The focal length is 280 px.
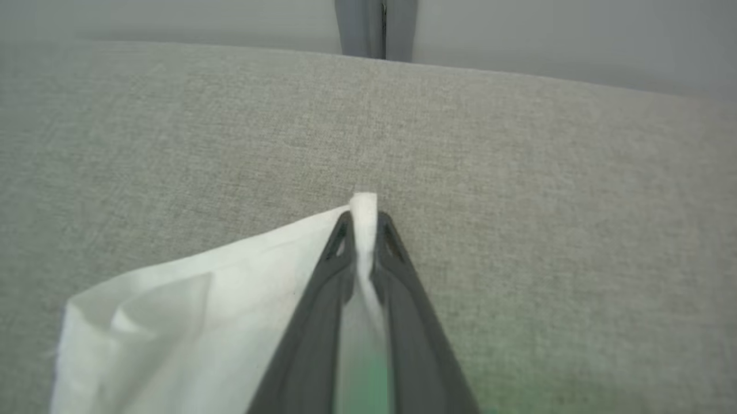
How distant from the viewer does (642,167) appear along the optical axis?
0.361 feet

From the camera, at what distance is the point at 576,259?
0.095m

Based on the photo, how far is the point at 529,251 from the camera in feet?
0.316

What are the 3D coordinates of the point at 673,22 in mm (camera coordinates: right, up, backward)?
(360, 213, -303)

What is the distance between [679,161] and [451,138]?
9.7cm

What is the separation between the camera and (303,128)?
12.0 cm

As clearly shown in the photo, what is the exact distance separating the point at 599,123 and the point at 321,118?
122mm

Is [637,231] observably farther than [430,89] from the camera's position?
No

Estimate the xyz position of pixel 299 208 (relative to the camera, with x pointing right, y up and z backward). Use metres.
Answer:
(-0.025, -0.002, -0.104)

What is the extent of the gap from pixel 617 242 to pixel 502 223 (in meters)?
0.041

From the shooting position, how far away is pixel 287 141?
0.117m

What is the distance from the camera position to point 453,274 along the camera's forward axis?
0.307ft

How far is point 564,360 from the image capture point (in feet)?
0.273

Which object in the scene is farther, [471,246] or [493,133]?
[493,133]

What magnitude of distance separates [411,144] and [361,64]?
0.188 feet

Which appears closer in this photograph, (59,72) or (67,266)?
(67,266)

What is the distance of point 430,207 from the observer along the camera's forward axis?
10.3 centimetres
